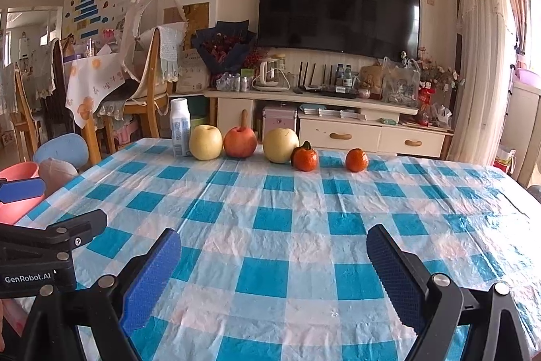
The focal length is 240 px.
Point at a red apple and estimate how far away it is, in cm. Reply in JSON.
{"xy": [240, 140], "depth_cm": 53.3}
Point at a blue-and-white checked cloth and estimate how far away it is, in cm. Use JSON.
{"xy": [273, 318], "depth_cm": 20.4}
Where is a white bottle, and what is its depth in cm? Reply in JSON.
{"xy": [180, 117], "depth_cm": 51.5}
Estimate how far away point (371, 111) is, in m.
1.505
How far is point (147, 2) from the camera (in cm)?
116.3
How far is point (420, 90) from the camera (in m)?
1.394
